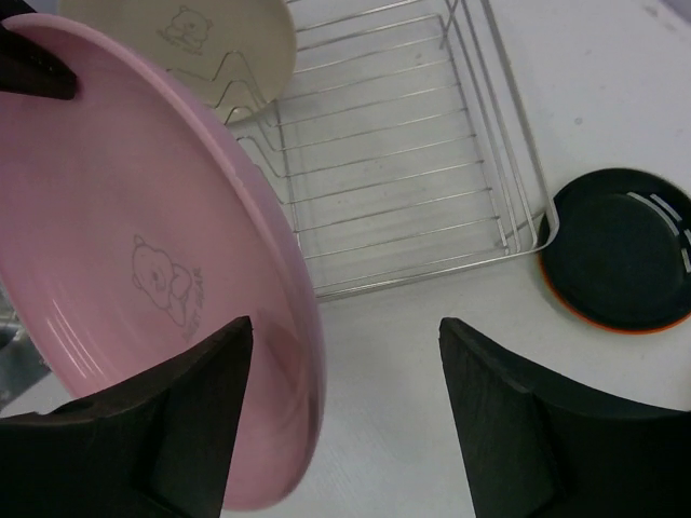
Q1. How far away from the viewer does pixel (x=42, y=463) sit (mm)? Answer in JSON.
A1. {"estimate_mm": 50}

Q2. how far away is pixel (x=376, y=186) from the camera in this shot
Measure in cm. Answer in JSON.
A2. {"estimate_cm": 44.5}

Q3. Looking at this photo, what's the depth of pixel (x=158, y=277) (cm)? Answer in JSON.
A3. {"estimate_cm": 18.4}

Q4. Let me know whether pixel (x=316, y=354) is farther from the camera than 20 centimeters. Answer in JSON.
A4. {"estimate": false}

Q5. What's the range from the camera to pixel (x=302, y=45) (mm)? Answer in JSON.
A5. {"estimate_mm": 488}

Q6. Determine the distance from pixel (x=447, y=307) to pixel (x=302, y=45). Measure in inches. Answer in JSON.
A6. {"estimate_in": 13.3}

